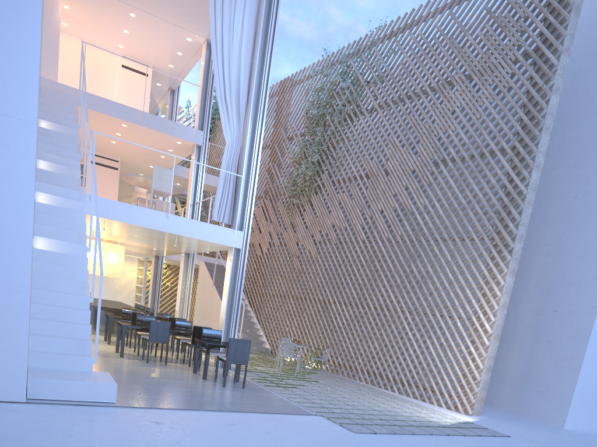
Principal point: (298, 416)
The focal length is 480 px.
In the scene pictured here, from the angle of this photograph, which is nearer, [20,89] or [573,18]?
[20,89]

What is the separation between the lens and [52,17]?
532 cm

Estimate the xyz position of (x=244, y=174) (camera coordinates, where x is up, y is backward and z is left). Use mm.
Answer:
(2382, -4718, 530)

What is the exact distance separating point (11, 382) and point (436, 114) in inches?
191

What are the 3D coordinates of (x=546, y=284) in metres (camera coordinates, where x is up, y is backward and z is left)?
(1.39, -5.07, -2.62)

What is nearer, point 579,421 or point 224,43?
point 224,43

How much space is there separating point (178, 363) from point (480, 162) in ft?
11.5

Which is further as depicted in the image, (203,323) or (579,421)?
(203,323)

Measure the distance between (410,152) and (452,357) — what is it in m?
2.36

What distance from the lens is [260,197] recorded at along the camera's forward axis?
797cm

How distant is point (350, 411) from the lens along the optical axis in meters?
3.86

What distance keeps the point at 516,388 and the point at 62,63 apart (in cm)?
710

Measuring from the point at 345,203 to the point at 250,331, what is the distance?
8.15 feet

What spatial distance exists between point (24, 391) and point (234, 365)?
117 inches

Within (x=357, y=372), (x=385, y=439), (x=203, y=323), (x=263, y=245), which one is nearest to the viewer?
(x=385, y=439)

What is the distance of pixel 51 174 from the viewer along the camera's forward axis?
14.2 ft

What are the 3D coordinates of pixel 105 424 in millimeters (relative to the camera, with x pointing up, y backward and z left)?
(-44, -2462, 989)

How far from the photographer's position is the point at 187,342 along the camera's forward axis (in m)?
4.91

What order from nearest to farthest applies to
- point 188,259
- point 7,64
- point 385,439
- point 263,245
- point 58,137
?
point 7,64, point 385,439, point 58,137, point 188,259, point 263,245

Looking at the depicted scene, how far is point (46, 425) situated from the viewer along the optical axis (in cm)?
230

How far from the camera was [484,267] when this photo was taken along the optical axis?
14.8 ft

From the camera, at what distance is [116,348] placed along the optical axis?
4921mm

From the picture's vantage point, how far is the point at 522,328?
17.4 ft
